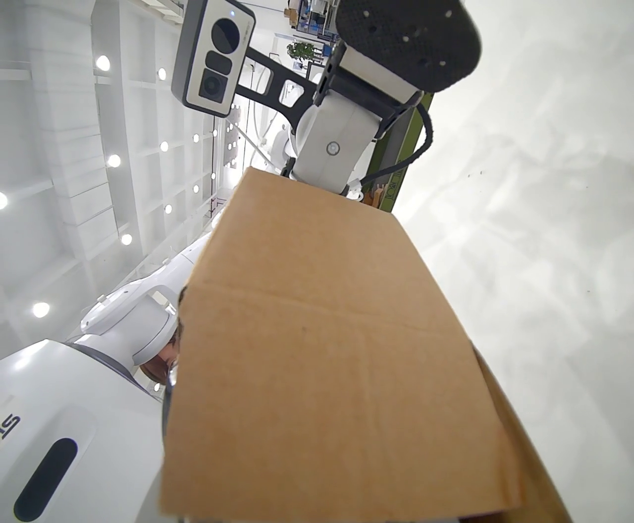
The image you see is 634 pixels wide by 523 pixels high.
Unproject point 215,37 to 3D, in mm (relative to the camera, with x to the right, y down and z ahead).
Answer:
(-56, -125, 134)

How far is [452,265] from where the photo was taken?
0.356 m

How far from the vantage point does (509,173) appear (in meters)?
0.275

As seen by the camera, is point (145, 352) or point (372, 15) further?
point (145, 352)

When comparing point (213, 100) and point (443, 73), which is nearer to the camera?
point (443, 73)

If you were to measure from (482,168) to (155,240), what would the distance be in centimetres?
565.6

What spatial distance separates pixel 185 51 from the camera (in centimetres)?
13.6

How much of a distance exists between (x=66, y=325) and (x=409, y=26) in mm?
5202

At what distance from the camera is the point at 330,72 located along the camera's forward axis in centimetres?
11.7

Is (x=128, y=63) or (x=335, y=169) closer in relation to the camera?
(x=335, y=169)

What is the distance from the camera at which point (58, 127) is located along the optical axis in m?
2.817

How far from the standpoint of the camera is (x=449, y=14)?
7.1cm

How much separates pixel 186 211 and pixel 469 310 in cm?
615.4

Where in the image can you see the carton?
(318, 356)

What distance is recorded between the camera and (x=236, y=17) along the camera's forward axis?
0.432 feet

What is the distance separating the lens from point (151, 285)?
40.9 cm

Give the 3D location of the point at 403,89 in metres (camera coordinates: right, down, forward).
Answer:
(0.045, -0.075, 0.108)

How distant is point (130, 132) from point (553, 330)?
17.243 ft
